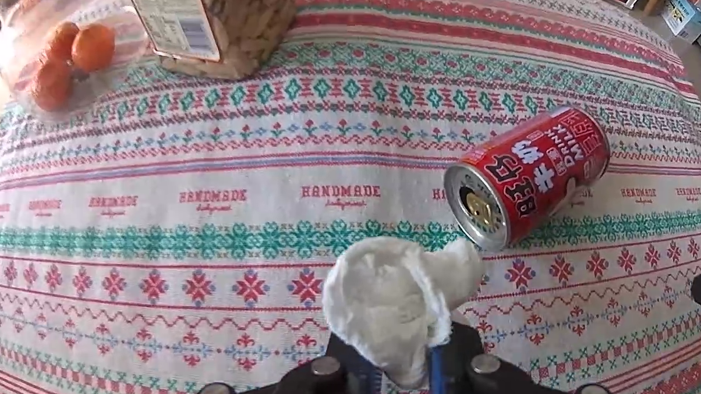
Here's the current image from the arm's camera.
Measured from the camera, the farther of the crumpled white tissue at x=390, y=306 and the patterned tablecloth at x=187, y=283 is the patterned tablecloth.
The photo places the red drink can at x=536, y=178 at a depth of 6.1 inches.
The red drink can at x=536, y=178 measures 1.8 inches across.
